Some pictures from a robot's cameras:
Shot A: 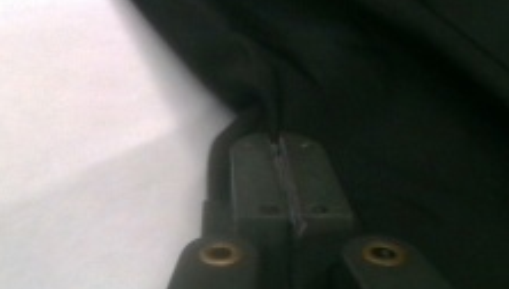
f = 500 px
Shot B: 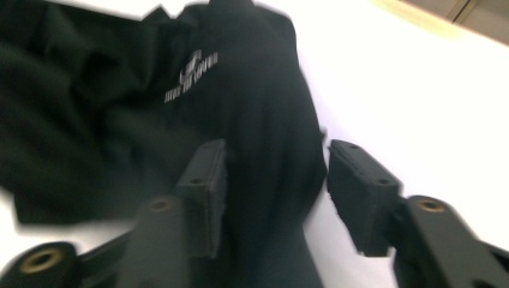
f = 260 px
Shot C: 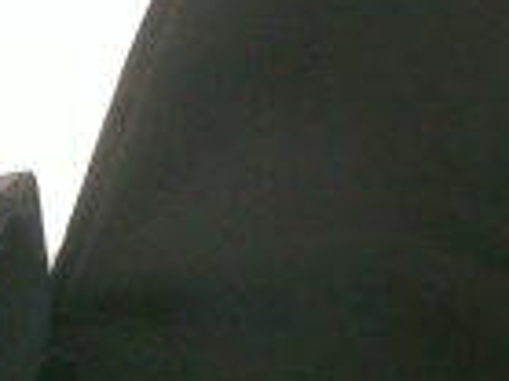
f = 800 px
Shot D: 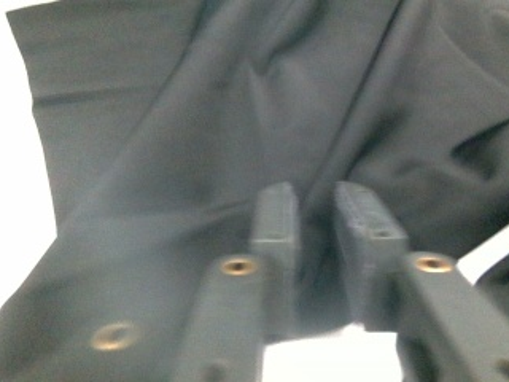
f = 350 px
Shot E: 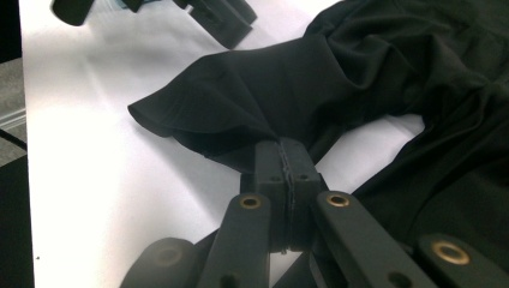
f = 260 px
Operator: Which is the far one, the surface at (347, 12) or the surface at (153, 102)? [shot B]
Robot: The surface at (347, 12).
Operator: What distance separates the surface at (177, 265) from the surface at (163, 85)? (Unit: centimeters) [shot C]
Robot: Approx. 2.3 cm.
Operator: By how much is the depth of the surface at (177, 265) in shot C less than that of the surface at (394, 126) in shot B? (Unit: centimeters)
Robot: 10.9 cm.
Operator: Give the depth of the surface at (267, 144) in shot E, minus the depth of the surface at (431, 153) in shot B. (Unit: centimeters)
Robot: -7.9 cm.
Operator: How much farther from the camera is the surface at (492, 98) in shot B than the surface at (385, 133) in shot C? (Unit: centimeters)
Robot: 13.2 cm.
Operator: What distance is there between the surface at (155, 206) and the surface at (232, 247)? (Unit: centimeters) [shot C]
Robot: Approx. 1.0 cm.
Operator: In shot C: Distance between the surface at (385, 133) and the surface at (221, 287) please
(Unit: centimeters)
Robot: Approx. 2.8 cm.
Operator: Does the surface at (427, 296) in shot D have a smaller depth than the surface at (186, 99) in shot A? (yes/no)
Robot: Yes.
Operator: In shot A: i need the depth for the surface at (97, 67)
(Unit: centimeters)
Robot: Approx. 12.6 cm.
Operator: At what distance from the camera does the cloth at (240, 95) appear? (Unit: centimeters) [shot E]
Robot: Approx. 16.0 cm.
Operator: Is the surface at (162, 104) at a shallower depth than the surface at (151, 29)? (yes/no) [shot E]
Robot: Yes.
